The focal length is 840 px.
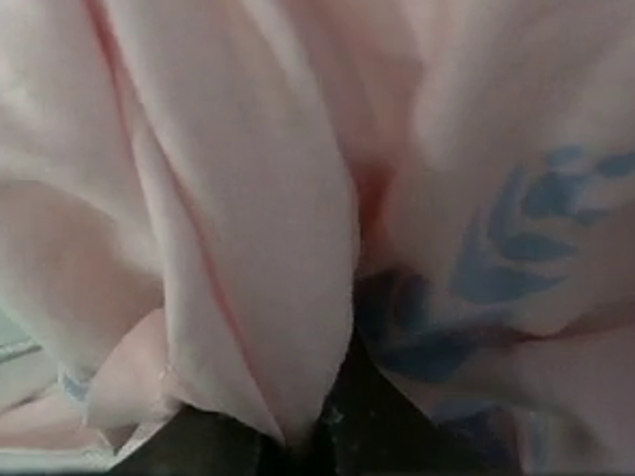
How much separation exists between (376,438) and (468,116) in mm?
73

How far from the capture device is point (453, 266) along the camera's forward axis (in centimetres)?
15.2

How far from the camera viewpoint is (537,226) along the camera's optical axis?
6.01 inches

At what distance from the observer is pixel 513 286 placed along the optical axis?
0.507ft

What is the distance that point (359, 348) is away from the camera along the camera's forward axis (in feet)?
0.40

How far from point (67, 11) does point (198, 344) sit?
6.1 cm

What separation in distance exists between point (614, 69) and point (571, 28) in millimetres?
11

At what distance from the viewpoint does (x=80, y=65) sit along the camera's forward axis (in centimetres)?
13.4

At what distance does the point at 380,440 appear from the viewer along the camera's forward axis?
0.288 ft

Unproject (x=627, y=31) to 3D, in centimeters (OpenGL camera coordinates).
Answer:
(5.3, 3.6, -14.3)

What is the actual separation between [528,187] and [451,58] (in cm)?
2.8

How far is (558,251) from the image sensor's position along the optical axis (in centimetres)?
15.4

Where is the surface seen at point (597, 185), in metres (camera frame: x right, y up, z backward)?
(0.051, 0.010, -0.152)

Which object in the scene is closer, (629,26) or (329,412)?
(329,412)

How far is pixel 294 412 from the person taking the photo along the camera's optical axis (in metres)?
0.10

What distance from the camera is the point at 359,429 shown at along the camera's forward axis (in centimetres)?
9.1

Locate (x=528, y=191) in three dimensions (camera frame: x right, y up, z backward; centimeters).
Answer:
(3.8, 0.8, -15.1)

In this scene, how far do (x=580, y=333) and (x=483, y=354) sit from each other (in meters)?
0.02
